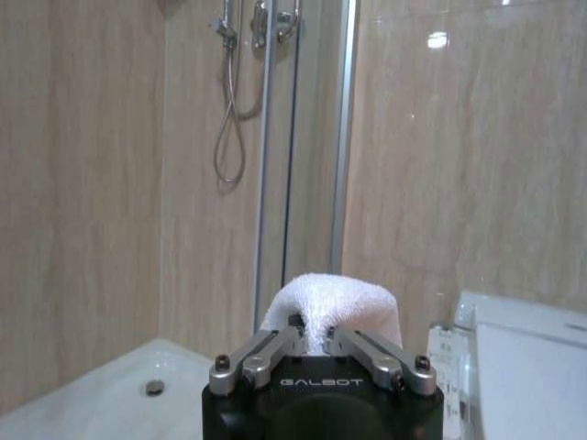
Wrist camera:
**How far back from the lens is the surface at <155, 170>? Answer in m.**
1.280 meters

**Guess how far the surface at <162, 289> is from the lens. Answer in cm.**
130.8 centimeters

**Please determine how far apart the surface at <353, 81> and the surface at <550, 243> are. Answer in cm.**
62.7 centimeters

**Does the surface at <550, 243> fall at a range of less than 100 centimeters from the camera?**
Yes

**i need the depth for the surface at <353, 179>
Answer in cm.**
94.7 centimeters

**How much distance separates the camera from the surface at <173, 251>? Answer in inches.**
49.8 inches

